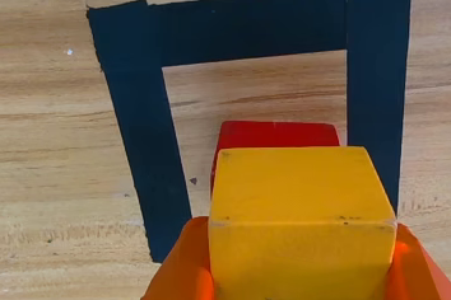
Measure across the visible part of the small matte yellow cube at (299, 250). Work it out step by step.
True size ≈ 4.1 cm
Opposite edges: (210, 250), (393, 250)
Size in the image = 393 - 210 = 183 px
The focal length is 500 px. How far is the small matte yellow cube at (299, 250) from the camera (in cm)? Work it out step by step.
Distance = focal length * true size / size in the image = 500 * 4.1 / 183 = 11.2 cm
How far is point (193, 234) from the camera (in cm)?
12.8
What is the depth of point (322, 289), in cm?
11.6
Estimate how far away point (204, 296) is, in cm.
10.7
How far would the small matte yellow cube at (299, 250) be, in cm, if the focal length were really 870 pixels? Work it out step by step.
Distance = focal length * true size / size in the image = 870 * 4.1 / 183 = 19.5 cm
